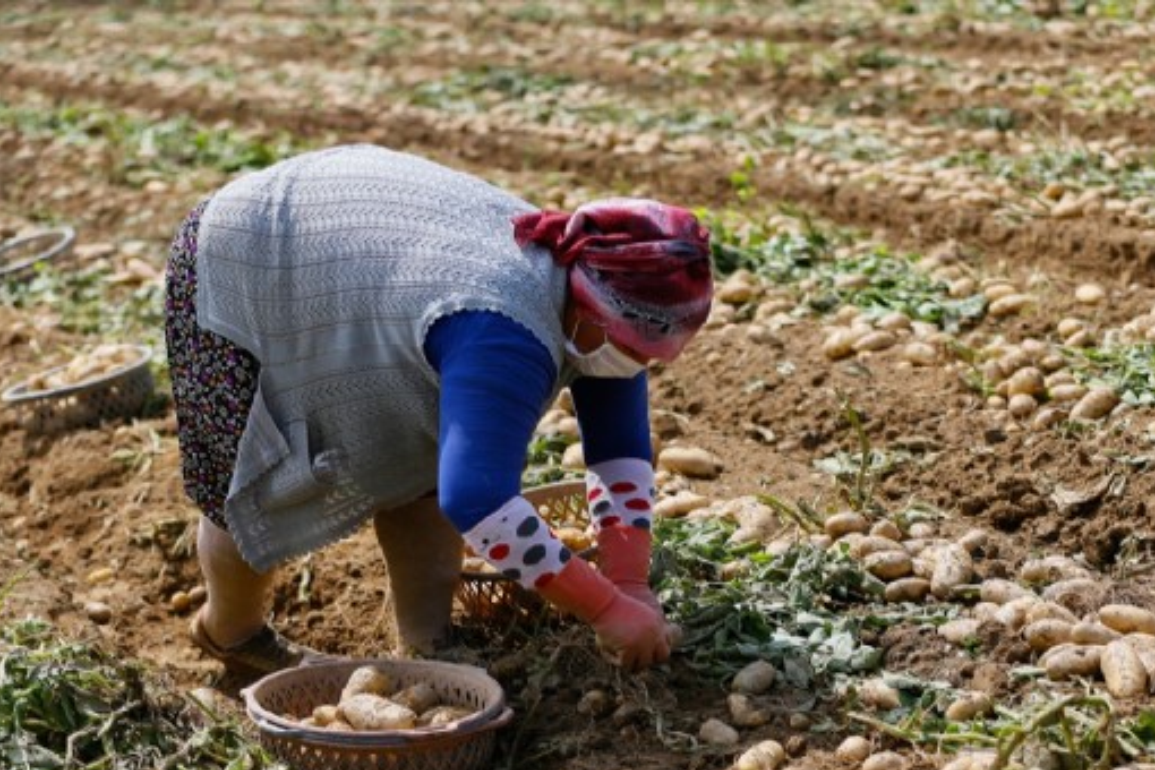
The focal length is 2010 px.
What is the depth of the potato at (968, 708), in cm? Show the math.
Edges: (944, 715), (992, 699)
Physical span ≈ 8.0 cm
Span in pixels = √((992 - 944)² + (715 - 699)²) = 51 px
Distance from the camera = focal length × physical span / span in pixels = 2010 × 8.0 / 51 = 315.3 cm
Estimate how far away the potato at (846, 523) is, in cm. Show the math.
Edges: (823, 530), (867, 520)
Physical span ≈ 8.9 cm
Span in pixels = √((867 - 823)² + (530 - 520)²) = 45 px
Distance from the camera = focal length × physical span / span in pixels = 2010 × 8.9 / 45 = 397.5 cm
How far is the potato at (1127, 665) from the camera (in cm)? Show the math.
Edges: (1124, 639), (1124, 699)
Physical span ≈ 9.4 cm
Span in pixels = 699 - 639 = 60 px
Distance from the camera = focal length × physical span / span in pixels = 2010 × 9.4 / 60 = 314.9 cm
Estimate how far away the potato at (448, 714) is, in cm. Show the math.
Edges: (419, 721), (472, 711)
Physical span ≈ 8.7 cm
Span in pixels = √((472 - 419)² + (721 - 711)²) = 54 px
Distance from the camera = focal length × physical span / span in pixels = 2010 × 8.7 / 54 = 323.8 cm
